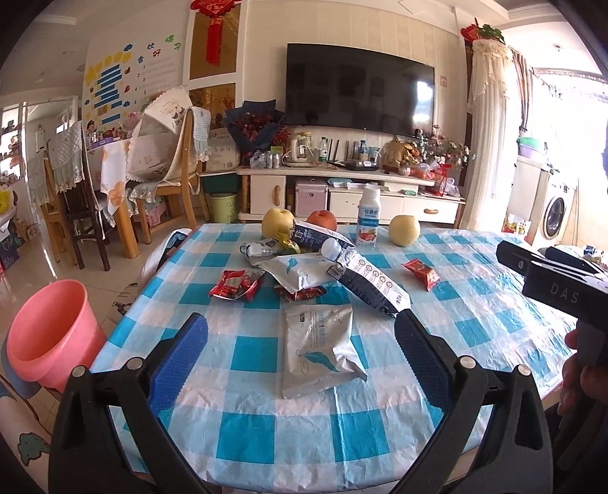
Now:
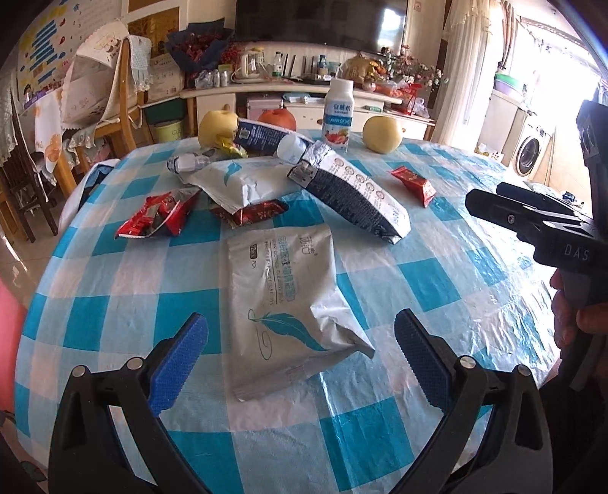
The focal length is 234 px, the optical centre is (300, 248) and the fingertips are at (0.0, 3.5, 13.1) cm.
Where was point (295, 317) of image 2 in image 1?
[324, 354]
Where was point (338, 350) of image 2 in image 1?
[345, 372]
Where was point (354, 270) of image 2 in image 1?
[365, 334]
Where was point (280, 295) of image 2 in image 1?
[316, 343]
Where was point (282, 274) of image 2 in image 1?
[319, 332]
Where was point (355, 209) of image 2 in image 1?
[369, 295]
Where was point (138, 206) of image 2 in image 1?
[217, 275]
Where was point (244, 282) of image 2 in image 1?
[295, 334]
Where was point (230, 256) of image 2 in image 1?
[287, 319]
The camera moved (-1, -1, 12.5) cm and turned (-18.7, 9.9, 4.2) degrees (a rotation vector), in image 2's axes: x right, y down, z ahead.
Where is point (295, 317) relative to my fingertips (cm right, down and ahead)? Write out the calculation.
Same point in image 1: (324, 354)
Lens distortion: too large to triangulate
Estimated depth ≈ 14.2 cm
Right of the camera ≈ -0.3 cm
Down from the camera ≈ 4.4 cm
From the fingertips = (right, down, depth) − fingertips = (-0.3, 4.4, 14.2) − (0.0, 3.5, 13.1) = (-0.3, 0.9, 1.1) cm
Between the fingers? maybe
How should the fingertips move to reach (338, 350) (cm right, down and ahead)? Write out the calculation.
Same point in image 1: (345, 372)
Lens distortion: too large to triangulate
Estimated depth ≈ 13.0 cm
Right of the camera ≈ 2.3 cm
Down from the camera ≈ 6.2 cm
From the fingertips = (right, down, depth) − fingertips = (2.3, 6.2, 13.0) − (0.0, 3.5, 13.1) = (2.3, 2.7, -0.1) cm
Between the fingers? no
